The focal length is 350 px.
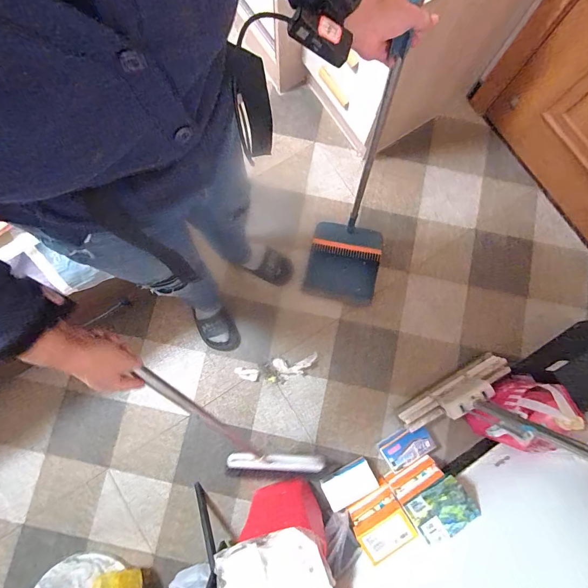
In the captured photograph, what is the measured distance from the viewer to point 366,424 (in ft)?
3.76

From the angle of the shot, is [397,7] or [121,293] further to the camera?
[121,293]

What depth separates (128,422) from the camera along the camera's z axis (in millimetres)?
1181

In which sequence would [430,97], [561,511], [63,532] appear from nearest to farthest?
1. [561,511]
2. [63,532]
3. [430,97]

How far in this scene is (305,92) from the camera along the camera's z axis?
1.34 m

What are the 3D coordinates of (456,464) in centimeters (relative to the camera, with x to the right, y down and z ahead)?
(50.8, 53.4, 109.7)

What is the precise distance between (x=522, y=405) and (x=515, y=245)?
0.65 meters

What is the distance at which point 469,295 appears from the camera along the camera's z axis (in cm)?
127.2

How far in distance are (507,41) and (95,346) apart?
1375mm

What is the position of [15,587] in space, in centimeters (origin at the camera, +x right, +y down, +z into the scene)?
(-83.7, 88.0, 103.8)

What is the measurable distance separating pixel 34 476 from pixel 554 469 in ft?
5.00

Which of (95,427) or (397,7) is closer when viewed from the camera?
(397,7)

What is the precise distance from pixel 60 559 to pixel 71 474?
0.786 feet

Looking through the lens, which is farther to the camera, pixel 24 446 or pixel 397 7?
pixel 24 446

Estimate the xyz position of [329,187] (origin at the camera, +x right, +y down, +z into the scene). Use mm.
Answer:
(133, -402, 1322)

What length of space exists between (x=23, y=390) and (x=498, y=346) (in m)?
1.63

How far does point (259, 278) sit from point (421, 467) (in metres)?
0.77

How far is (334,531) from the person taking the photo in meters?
0.95

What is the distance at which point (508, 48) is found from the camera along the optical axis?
1100 millimetres

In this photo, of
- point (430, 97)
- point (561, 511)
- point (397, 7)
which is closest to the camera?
point (397, 7)

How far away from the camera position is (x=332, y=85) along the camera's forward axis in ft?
3.82

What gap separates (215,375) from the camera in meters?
1.19

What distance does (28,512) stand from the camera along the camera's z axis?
1.10m
